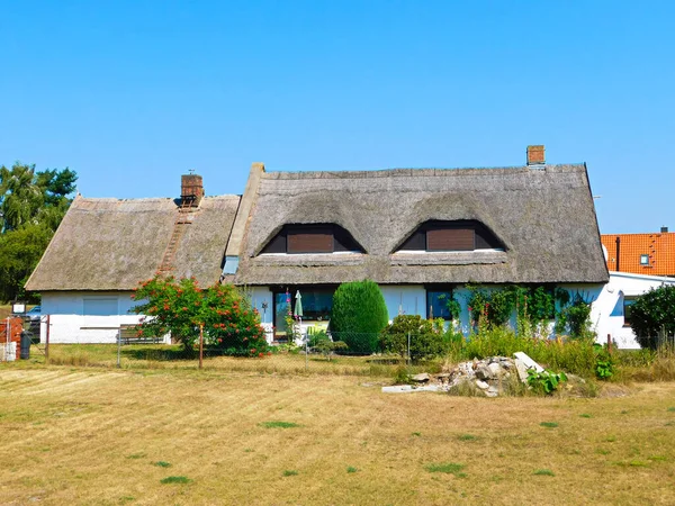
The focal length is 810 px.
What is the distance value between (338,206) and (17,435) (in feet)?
60.7

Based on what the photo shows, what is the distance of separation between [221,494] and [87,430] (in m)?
4.47

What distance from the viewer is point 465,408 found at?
47.9 feet

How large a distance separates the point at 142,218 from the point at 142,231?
2.94ft

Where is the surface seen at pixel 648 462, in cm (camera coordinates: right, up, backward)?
(380, -256, -990)

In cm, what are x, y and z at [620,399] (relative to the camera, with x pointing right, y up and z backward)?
(539, -280, -1545)

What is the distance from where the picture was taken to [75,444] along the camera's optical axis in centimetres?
1118

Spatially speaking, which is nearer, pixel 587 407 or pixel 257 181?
pixel 587 407

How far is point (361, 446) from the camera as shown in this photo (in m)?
11.1

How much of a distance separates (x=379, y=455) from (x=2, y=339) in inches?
592

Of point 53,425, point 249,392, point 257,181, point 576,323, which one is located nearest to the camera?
point 53,425

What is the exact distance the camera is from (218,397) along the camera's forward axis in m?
15.6

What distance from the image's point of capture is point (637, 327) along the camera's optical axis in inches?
894

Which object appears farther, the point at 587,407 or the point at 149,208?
the point at 149,208

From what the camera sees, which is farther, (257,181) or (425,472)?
(257,181)

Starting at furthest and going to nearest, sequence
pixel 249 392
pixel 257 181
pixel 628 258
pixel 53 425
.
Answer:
pixel 628 258 → pixel 257 181 → pixel 249 392 → pixel 53 425

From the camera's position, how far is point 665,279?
27.1m

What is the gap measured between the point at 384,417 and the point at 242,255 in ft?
51.0

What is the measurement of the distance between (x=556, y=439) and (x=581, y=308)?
15471 mm

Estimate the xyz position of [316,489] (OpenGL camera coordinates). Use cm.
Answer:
(-23, -257, -880)

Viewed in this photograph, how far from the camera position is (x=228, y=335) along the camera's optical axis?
22.2 meters

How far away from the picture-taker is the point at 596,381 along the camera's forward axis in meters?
17.3

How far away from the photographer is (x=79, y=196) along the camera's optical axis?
33594 mm
